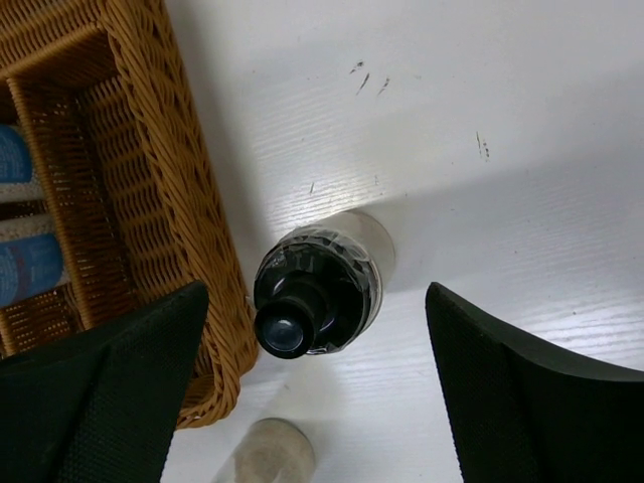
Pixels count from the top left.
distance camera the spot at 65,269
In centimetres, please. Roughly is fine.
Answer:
That's 30 cm.
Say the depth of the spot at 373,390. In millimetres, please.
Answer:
Approximately 299 mm.
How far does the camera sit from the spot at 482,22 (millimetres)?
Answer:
The camera is 242 mm from the spot at 482,22.
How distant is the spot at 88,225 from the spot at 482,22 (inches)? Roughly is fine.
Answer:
Around 12 in, point to point.
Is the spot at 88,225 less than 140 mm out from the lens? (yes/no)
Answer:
no
